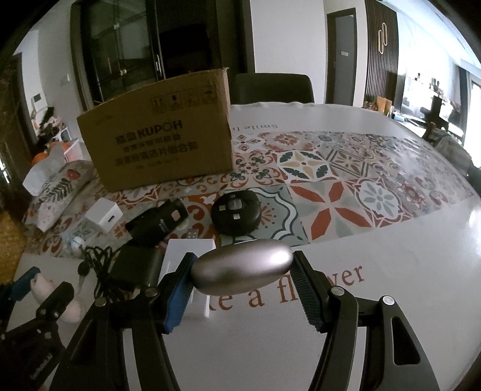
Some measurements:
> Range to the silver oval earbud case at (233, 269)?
That's 3.6 inches.
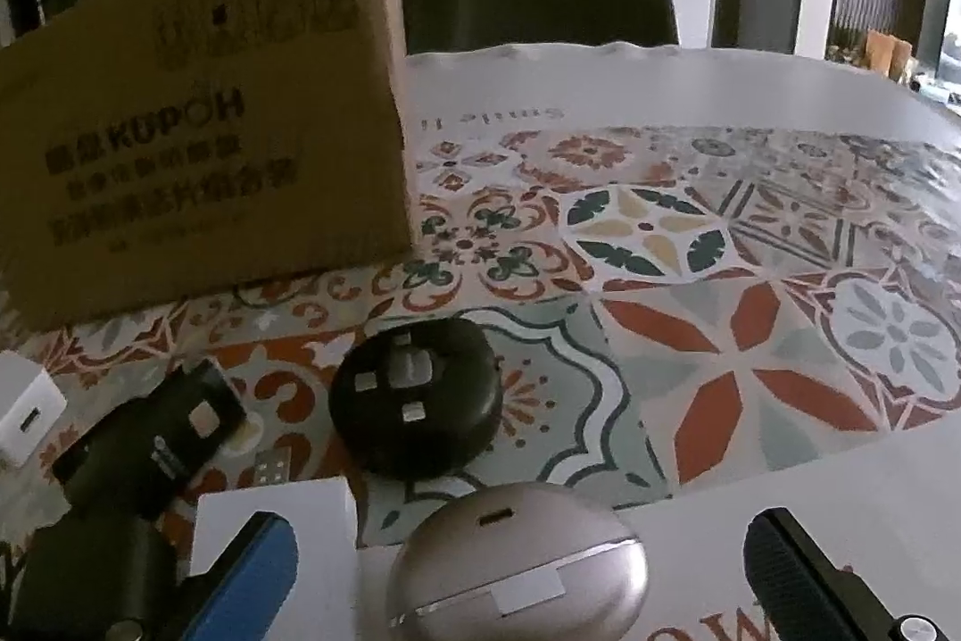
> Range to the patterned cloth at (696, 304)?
That's 8.8 inches.
